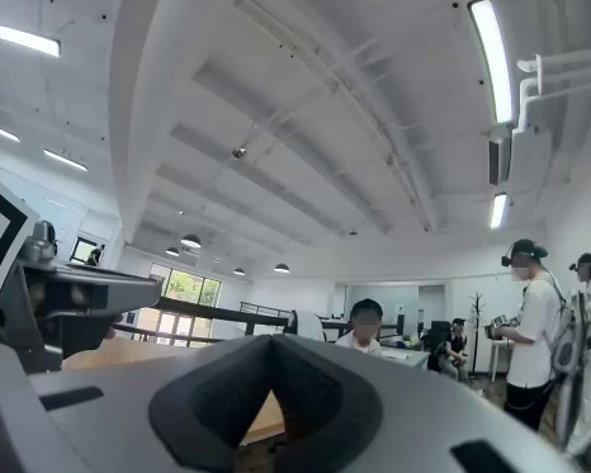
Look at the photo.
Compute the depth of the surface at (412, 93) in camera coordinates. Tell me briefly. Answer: About 6.0 ft.
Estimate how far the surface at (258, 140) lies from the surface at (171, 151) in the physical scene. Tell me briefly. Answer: The distance is about 6.9 ft.
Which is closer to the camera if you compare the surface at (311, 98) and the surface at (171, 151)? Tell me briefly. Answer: Looks like the surface at (311, 98).
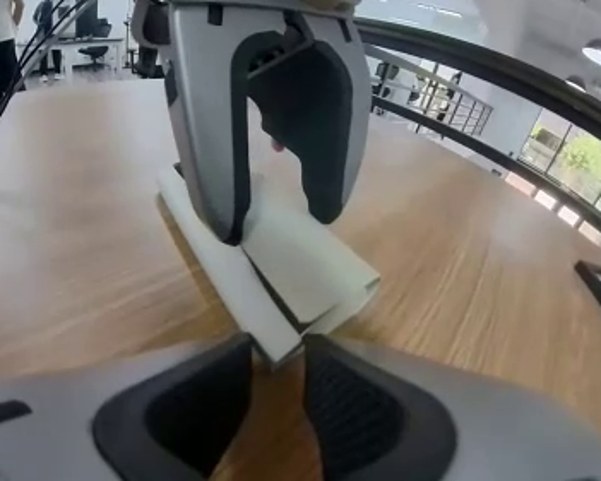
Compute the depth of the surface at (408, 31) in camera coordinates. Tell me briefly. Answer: About 1.9 ft.
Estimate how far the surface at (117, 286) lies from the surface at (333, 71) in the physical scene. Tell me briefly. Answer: The distance is about 0.5 ft.
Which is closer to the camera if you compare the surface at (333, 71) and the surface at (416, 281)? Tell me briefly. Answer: Looks like the surface at (333, 71).
